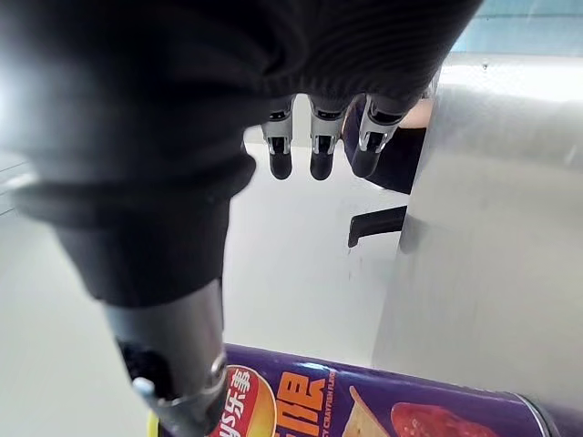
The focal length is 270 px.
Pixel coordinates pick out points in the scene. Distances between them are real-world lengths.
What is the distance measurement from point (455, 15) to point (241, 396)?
0.514 feet

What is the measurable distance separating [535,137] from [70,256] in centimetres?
29.5

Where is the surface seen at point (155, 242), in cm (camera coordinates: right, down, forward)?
(-2.6, 0.3, 5.6)

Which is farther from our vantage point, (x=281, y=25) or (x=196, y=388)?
(x=196, y=388)

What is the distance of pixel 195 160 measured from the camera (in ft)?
0.17

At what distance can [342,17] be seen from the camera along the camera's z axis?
0.05m

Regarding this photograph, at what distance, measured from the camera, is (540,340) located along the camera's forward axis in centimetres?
17.3

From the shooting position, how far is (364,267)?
83.3 centimetres

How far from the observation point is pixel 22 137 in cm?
4.5

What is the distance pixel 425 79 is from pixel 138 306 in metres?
0.09

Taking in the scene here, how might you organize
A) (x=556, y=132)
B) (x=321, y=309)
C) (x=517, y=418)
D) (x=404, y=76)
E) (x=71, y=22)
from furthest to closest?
(x=321, y=309) > (x=556, y=132) > (x=517, y=418) > (x=404, y=76) > (x=71, y=22)

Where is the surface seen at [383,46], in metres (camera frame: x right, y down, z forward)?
(0.022, -0.040, 0.061)

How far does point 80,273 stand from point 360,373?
0.13 metres

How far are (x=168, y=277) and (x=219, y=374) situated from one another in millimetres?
40

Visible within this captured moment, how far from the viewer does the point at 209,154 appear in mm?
53

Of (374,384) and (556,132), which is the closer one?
(374,384)

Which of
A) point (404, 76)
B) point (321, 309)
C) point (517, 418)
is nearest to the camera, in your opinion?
point (404, 76)

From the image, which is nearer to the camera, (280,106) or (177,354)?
(177,354)

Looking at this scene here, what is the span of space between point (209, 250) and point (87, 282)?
2.7cm

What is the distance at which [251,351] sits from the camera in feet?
0.49

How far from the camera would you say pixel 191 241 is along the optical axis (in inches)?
2.35

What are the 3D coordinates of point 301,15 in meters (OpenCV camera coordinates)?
(0.003, -0.040, 0.051)

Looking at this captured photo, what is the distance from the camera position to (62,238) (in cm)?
5.5
